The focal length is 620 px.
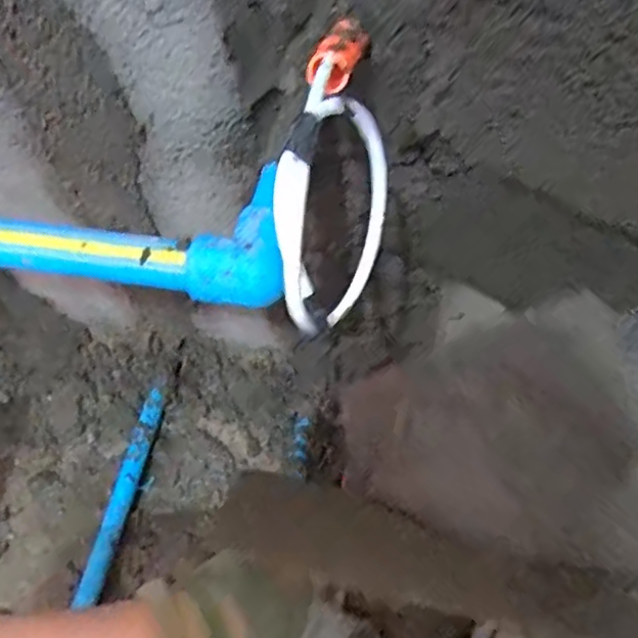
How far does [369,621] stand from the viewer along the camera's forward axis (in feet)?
1.21

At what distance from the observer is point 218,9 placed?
0.36 meters

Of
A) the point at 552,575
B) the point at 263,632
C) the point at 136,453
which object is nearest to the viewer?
the point at 552,575

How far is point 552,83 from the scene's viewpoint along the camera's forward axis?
34.8cm

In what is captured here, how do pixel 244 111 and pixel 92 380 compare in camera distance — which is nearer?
pixel 244 111

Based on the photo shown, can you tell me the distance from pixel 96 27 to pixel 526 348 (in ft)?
1.04

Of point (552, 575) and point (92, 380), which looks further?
point (92, 380)

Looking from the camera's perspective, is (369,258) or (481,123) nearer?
(369,258)

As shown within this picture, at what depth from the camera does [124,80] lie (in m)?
0.41

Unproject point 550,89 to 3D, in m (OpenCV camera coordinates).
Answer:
(0.131, -0.130, 0.351)

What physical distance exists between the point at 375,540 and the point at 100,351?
46.7 cm

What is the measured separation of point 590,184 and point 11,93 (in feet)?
1.31

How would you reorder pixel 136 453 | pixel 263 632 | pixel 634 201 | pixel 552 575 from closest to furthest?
pixel 552 575 < pixel 263 632 < pixel 634 201 < pixel 136 453

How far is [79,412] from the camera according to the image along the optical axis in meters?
0.69

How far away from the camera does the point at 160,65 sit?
39.2 centimetres

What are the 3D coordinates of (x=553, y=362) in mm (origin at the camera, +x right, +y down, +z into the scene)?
(125, 23, 329)

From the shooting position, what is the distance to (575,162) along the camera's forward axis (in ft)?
1.26

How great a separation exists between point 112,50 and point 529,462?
350 mm

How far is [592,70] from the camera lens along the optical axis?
1.105ft

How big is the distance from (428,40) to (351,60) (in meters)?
0.07

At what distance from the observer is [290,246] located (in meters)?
0.26

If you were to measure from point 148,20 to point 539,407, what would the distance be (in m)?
0.32

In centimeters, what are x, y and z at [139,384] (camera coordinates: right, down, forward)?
(-20.5, 7.5, 70.5)
